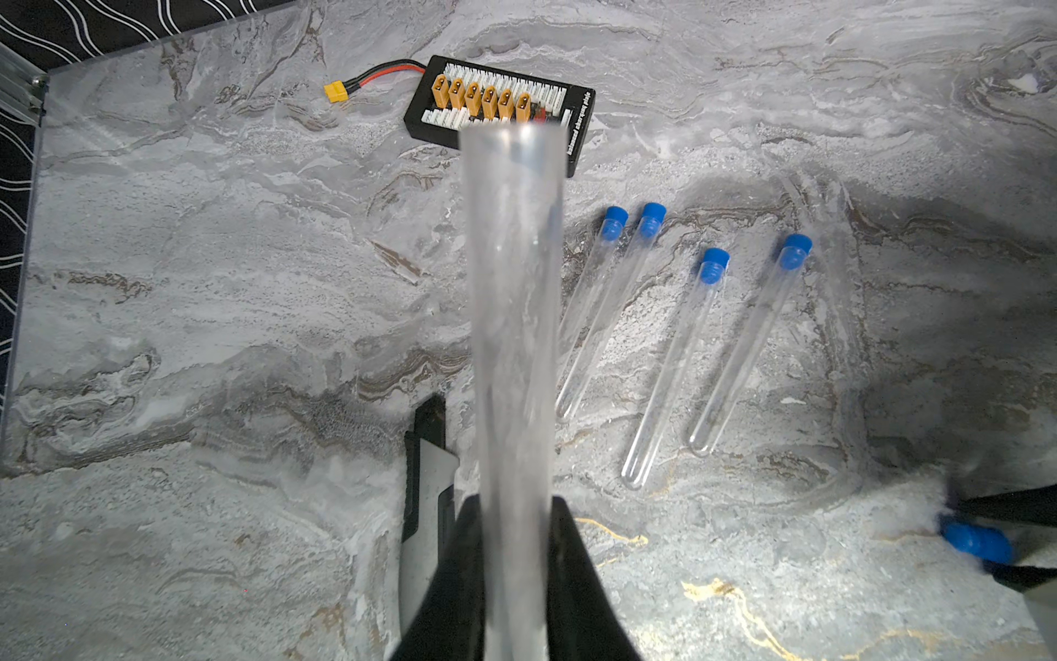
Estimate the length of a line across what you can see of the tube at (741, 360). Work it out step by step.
True size ~ 15.7 cm
Edges: (696, 454), (803, 235)
Size in the image = sqrt((803 - 696)**2 + (454 - 235)**2) = 244 px
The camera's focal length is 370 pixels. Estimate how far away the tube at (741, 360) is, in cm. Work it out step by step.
Distance from the camera = focal length * true size / size in the image = 370 * 15.7 / 244 = 23.8 cm
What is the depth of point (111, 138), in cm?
33.1
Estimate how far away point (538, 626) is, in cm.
6.1
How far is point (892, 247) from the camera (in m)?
0.263
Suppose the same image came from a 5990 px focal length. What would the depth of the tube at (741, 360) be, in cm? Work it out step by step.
Distance from the camera = focal length * true size / size in the image = 5990 * 15.7 / 244 = 385.4 cm
